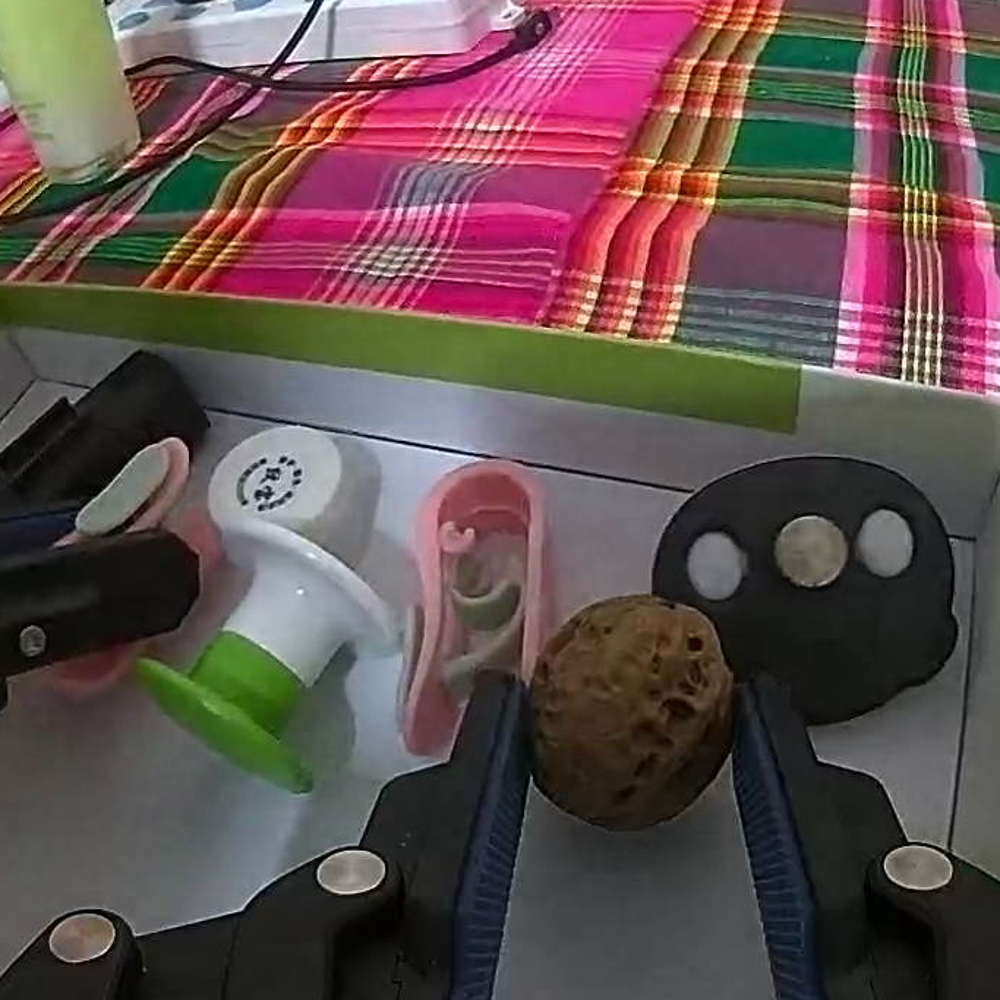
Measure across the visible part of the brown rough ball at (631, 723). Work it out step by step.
Actual size ≈ 3.1 cm
Edges: (631, 596), (631, 829)
Apparent size = 829 - 596 = 233 px
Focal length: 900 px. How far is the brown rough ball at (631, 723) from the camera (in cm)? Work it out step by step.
Distance = focal length * actual size / apparent size = 900 * 3.1 / 233 = 12.0 cm
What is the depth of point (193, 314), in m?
0.17
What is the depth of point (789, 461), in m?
0.14
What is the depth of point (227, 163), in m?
0.28
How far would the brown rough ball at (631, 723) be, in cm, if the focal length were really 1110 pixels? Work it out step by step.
Distance = focal length * actual size / apparent size = 1110 * 3.1 / 233 = 14.8 cm
